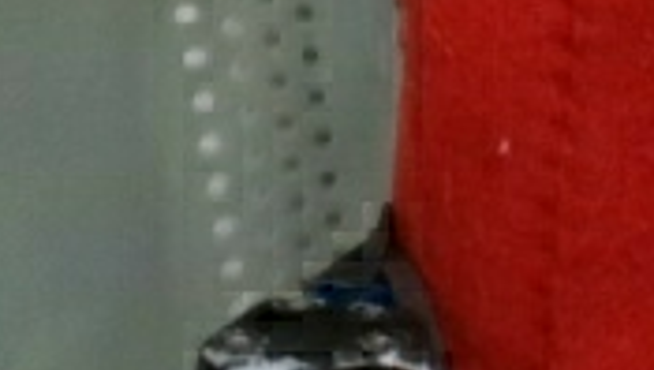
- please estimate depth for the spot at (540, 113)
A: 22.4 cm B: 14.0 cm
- B
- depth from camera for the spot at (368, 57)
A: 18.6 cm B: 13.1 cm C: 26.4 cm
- A
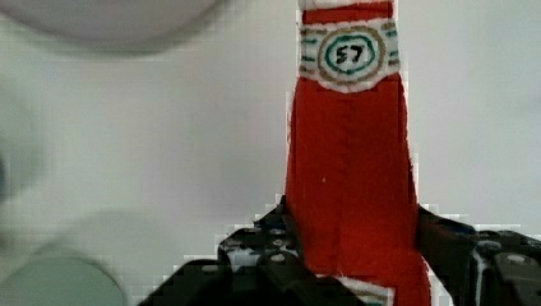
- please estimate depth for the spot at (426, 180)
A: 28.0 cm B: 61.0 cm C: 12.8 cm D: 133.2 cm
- A
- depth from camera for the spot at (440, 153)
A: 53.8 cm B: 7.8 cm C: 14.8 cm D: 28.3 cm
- D
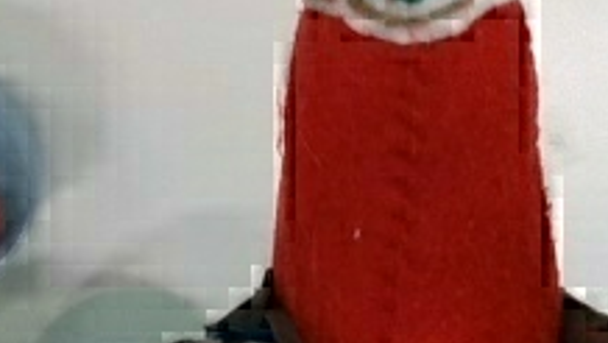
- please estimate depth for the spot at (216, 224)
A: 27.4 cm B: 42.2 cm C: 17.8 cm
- B
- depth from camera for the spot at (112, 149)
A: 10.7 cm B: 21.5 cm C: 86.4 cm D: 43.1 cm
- D
